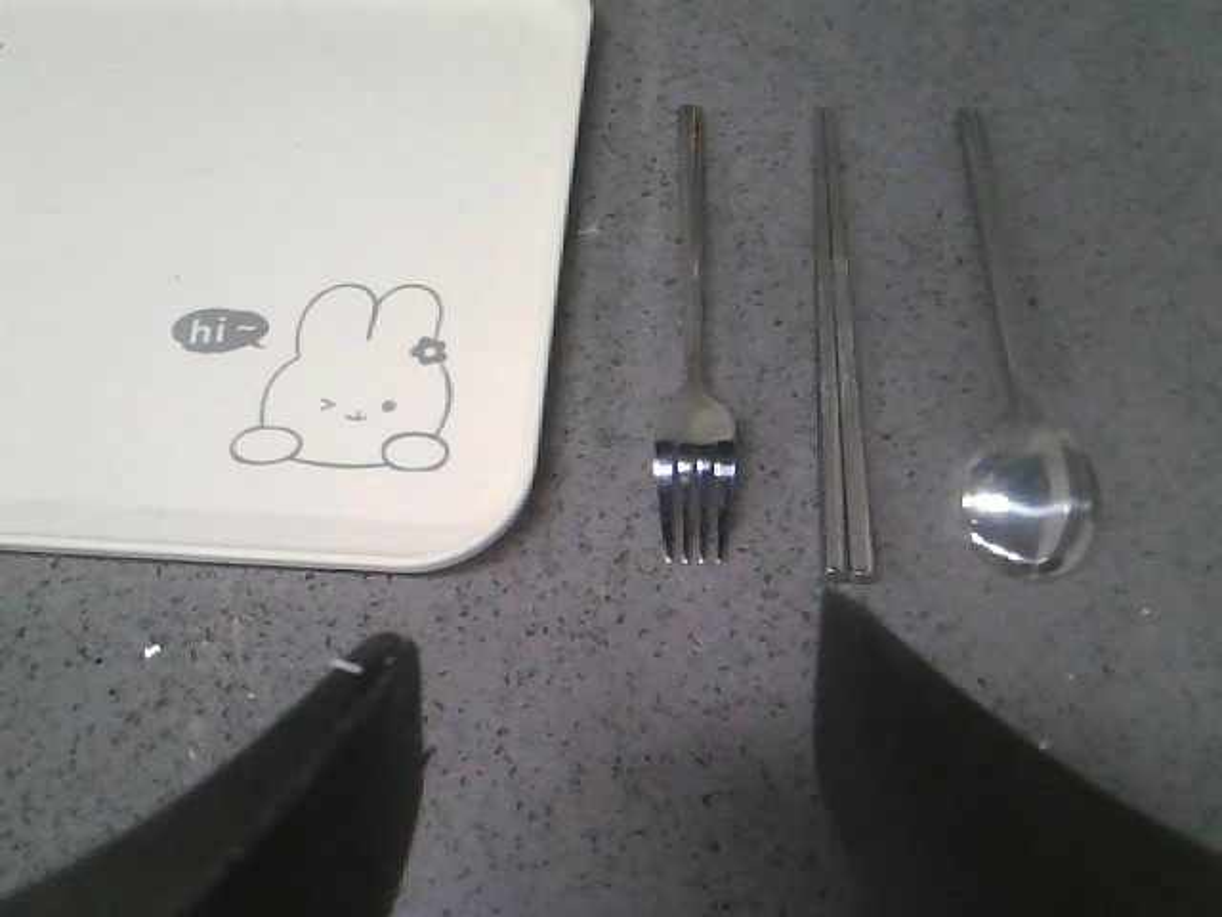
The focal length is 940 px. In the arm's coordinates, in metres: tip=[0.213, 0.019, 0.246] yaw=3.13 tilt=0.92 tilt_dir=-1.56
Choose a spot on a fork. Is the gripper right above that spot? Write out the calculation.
Fork: pixel (694, 430)
Where the gripper would land: (652, 862)
Gap right in the image ≈ 0.018 m
Gap up in the image ≈ 0.119 m
Image right, in the arm's axes = (cos(yaw), sin(yaw)) = (cos(3.13), sin(3.13)) = (-1.000, 0.012)
Image up, in the arm's axes = (-sin(yaw), cos(yaw)) = (-0.012, -1.000)
Move = gap right × image right + gap up × image up = 0.018 × (-1.000, 0.012) + 0.119 × (-0.012, -1.000) = (-0.019, -0.119) m
Target = tip + move = (0.213, 0.019) + (-0.019, -0.119) = (0.194, -0.100) m
Distance to move = √((-0.019)² + (-0.119)²) = 0.121 m
Lined up (within 0.02 m)? 0.121 ≥ 0.02, so no
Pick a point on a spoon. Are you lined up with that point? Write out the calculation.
Spoon: pixel (1028, 501)
Where the gripper would land: (652, 862)
Gap right in the image ≈ 0.112 m
Gap up in the image ≈ 0.093 m
Image right, in the arm's axes = (cos(yaw), sin(yaw)) = (cos(3.13), sin(3.13)) = (-1.000, 0.012)
Image up, in the arm's axes = (-sin(yaw), cos(yaw)) = (-0.012, -1.000)
Move = gap right × image right + gap up × image up = 0.112 × (-1.000, 0.012) + 0.093 × (-0.012, -1.000) = (-0.113, -0.092) m
Target = tip + move = (0.213, 0.019) + (-0.113, -0.092) = (0.100, -0.073) m
Distance to move = √((-0.113)² + (-0.092)²) = 0.146 m
Lined up (within 0.02 m)? 0.146 ≥ 0.02, so no
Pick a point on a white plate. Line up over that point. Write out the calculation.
White plate: pixel (281, 214)
Where the gripper would land: (652, 862)
Gap right in the image ≈ -0.125 m
Gap up in the image ≈ 0.216 m
Image right, in the arm's axes = (cos(yaw), sin(yaw)) = (cos(3.13), sin(3.13)) = (-1.000, 0.012)
Image up, in the arm's axes = (-sin(yaw), cos(yaw)) = (-0.012, -1.000)
Move = gap right × image right + gap up × image up = -0.125 × (-1.000, 0.012) + 0.216 × (-0.012, -1.000) = (0.122, -0.217) m
Target = tip + move = (0.213, 0.019) + (0.122, -0.217) = (0.335, -0.198) m
Distance to move = √(0.122² + (-0.217)²) = 0.249 m
Lined up already (within 0.02 m)? 0.249 ≥ 0.02, so no
